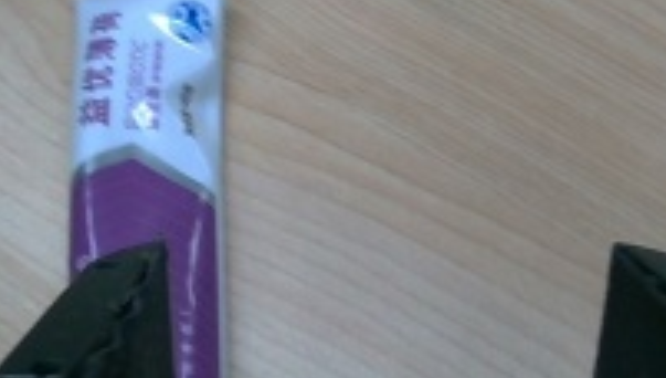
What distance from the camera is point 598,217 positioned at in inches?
7.67

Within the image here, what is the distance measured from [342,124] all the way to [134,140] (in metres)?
0.058

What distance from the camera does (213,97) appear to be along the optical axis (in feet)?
0.644

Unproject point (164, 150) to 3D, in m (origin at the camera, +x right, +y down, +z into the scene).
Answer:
(-0.041, -0.009, 0.177)

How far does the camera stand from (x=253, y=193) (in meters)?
0.192

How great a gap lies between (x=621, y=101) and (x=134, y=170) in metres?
0.139

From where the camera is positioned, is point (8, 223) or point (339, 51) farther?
point (339, 51)

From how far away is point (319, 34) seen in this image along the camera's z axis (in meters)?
0.217

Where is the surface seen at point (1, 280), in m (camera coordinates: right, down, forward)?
(-0.083, 0.023, 0.177)

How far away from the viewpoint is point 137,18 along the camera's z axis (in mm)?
194

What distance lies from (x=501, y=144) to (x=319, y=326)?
0.074 meters

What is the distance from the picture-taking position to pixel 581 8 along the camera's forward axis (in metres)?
0.227

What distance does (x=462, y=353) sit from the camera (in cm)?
17.6

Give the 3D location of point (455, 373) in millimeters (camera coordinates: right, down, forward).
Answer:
(30, 45, 173)

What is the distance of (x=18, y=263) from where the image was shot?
0.180m

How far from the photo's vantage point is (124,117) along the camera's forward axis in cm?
17.7

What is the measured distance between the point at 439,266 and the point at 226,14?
9.8cm

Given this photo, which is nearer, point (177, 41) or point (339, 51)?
point (177, 41)

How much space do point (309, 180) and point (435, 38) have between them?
2.40 inches

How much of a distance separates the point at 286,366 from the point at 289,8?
4.27 inches

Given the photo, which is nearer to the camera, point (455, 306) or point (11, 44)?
point (455, 306)
